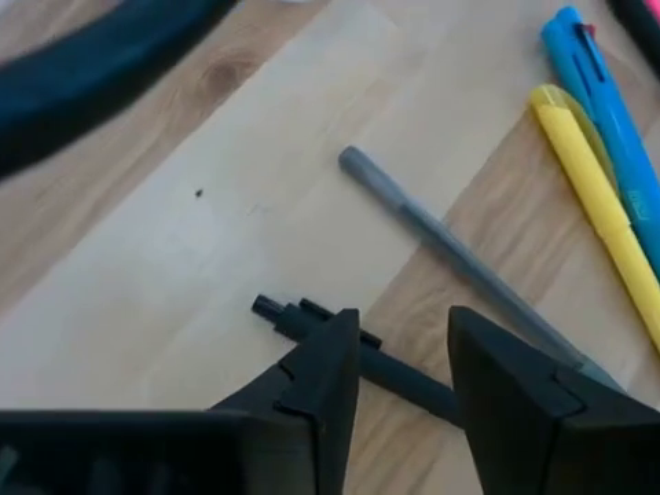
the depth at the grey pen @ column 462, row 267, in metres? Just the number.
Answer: 0.155
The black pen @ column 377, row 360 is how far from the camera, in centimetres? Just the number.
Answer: 14.3
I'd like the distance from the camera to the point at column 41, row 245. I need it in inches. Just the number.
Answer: 5.8
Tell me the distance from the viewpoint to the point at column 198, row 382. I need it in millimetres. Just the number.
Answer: 141
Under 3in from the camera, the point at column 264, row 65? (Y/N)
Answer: N.
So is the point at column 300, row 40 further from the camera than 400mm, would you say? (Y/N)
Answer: N.
